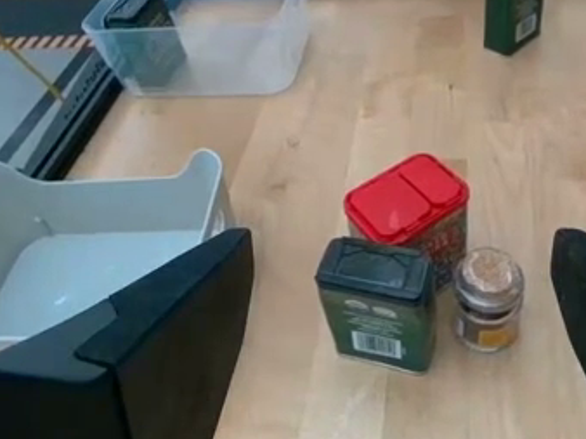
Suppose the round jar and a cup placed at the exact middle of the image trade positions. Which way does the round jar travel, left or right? Left
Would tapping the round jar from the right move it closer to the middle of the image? Yes
